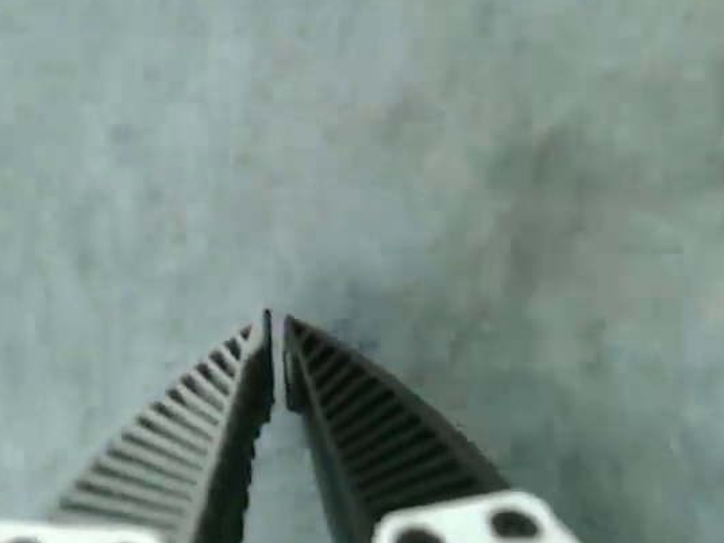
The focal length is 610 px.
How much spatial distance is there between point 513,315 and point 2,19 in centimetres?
17.6

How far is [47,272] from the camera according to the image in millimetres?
161

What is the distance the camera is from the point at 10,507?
0.480 feet

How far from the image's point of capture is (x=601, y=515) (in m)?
0.145

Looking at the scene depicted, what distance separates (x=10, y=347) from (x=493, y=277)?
12.7 cm

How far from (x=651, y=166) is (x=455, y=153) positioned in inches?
2.04

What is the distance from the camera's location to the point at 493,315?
157 mm

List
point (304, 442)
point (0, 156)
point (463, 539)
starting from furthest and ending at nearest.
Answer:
1. point (0, 156)
2. point (304, 442)
3. point (463, 539)

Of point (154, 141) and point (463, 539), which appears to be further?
point (154, 141)

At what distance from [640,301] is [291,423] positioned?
0.304ft

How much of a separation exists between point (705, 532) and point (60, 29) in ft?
0.721

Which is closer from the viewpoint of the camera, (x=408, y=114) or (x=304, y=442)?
(x=304, y=442)

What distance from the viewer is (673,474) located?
147mm

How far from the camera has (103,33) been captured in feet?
0.592

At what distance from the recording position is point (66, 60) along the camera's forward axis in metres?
0.178

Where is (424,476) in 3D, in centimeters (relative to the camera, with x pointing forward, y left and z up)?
(8.6, -0.9, -2.8)

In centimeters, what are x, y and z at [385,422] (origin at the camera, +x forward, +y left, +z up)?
(9.8, -0.4, -2.4)

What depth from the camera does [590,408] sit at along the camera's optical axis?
15.1 centimetres

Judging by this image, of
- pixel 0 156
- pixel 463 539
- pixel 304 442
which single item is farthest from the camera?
pixel 0 156

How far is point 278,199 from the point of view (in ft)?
0.543

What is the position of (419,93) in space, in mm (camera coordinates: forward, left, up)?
(173, -16, 51)

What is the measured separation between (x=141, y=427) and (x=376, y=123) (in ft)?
0.358

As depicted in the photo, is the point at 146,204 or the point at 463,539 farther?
the point at 146,204
